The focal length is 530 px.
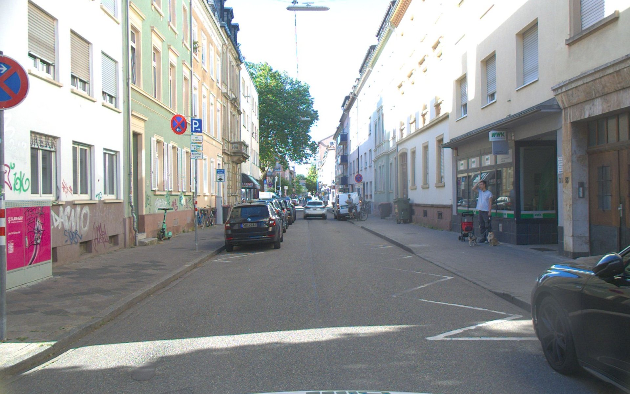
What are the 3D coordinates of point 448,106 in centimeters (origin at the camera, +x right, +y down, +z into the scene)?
(528, -342, 2181)

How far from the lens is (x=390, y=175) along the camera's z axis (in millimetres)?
37001

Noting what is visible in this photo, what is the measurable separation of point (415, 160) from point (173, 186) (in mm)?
13238

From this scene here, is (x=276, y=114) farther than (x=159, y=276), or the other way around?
(x=276, y=114)

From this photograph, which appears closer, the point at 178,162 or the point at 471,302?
the point at 471,302

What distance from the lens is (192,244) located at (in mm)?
18804

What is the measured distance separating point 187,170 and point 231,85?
15944 millimetres

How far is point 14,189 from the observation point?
1043 cm

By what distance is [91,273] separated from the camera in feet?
36.8

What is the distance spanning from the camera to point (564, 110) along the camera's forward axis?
1205 cm

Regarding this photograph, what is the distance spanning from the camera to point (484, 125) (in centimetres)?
1739

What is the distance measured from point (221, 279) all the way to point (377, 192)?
3357 cm

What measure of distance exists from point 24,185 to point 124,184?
5.90 metres

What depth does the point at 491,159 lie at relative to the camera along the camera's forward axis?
17058 mm

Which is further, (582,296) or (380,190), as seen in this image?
(380,190)

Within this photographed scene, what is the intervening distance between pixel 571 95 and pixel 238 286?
26.6 feet

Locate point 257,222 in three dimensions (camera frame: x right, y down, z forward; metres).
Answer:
(-1.91, 0.84, 16.05)

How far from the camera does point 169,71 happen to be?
22400 mm

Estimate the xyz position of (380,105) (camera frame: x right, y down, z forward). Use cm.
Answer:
(452, -624, 3948)

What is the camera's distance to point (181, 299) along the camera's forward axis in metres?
8.74

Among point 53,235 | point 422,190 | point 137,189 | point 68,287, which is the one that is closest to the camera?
point 68,287

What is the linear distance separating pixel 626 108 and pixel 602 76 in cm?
77

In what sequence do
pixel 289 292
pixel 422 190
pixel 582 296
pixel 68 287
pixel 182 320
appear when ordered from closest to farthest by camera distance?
pixel 582 296 → pixel 182 320 → pixel 289 292 → pixel 68 287 → pixel 422 190
